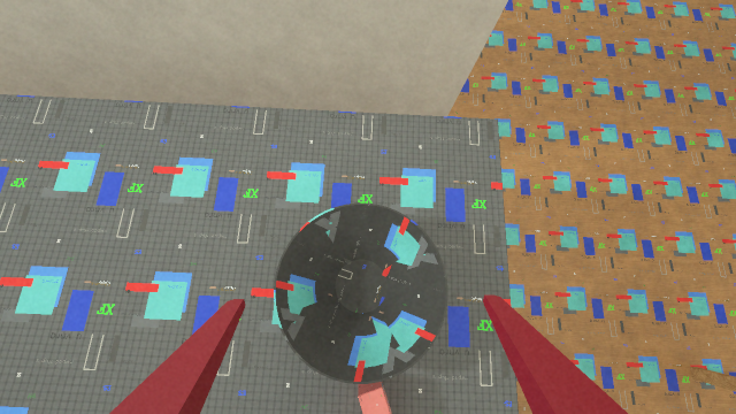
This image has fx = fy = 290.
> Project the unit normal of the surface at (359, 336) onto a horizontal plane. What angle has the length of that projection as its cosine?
38°.
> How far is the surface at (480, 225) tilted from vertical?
90°.
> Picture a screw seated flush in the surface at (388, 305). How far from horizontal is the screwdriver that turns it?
40°.
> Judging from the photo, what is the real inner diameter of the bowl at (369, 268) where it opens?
21 cm.
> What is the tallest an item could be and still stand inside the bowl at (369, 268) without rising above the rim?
9 cm.
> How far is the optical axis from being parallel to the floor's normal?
14°.
